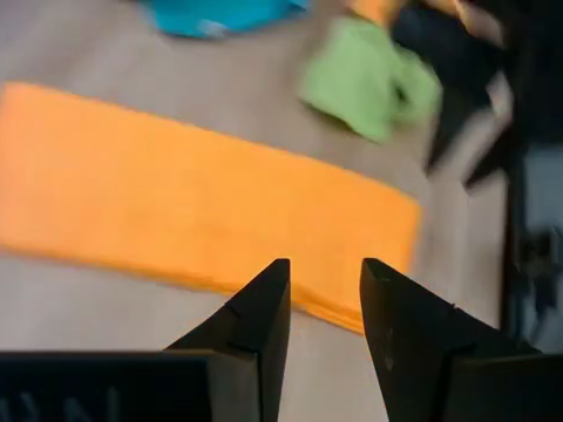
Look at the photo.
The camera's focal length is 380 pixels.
As for pixel 466,306 and pixel 204,334, the farther away is pixel 466,306.
In this image, the depth of pixel 435,337 is roughly 6 cm.
The front-to-back separation from pixel 169,258 back to pixel 215,145 is 5 cm.
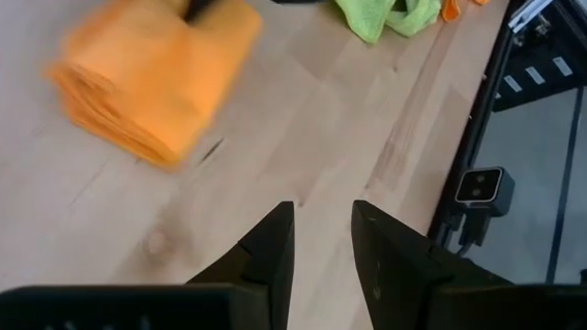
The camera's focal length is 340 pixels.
As for pixel 402,246 and pixel 584,243, the farther away is pixel 584,243.
In this image, the depth of pixel 188,196 is roughly 25 cm.
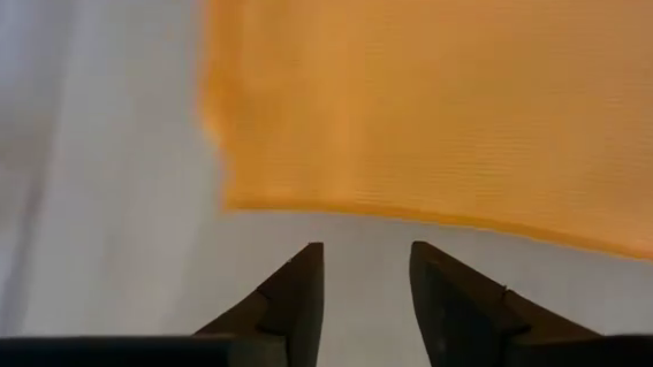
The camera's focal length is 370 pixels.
As for pixel 210,250 and pixel 607,122, the farther away is pixel 210,250.
In this image, the depth of pixel 151,255 is roughly 21 cm.
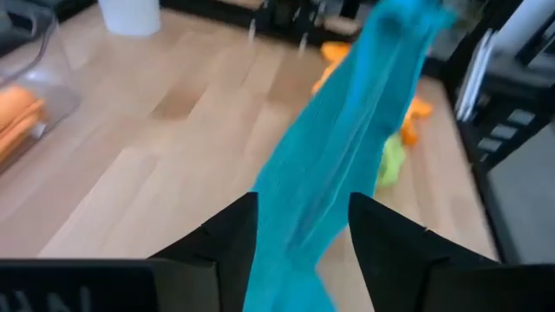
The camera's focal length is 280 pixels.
As for pixel 500,230 and pixel 282,32, the farther away is pixel 282,32.
In this image, the depth of pixel 41,209 is roughly 28 cm.
